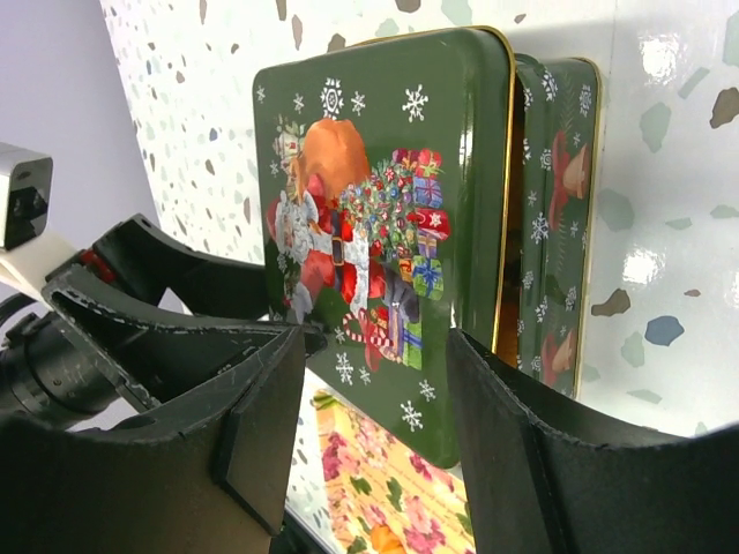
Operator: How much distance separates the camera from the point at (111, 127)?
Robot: Approximately 24.0 inches.
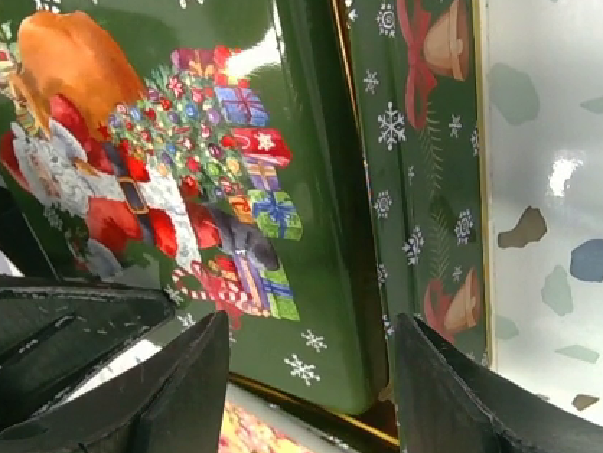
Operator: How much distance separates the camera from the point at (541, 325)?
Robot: Approximately 7.2 inches.
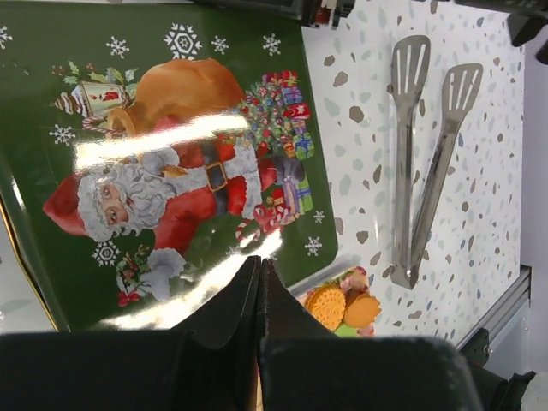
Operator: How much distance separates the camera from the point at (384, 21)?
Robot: Approximately 13.0 inches.
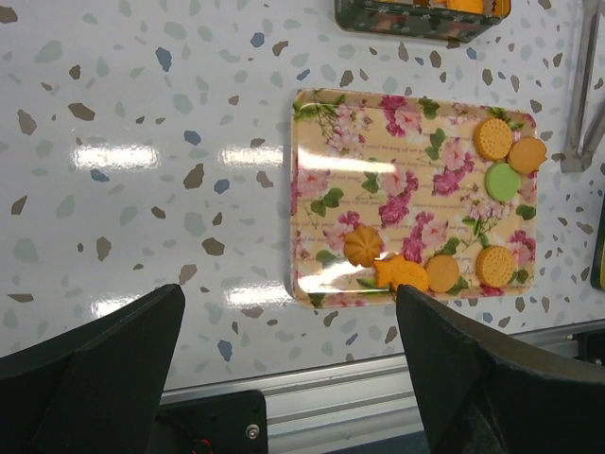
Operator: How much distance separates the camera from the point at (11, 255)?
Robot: Approximately 11.8 inches.
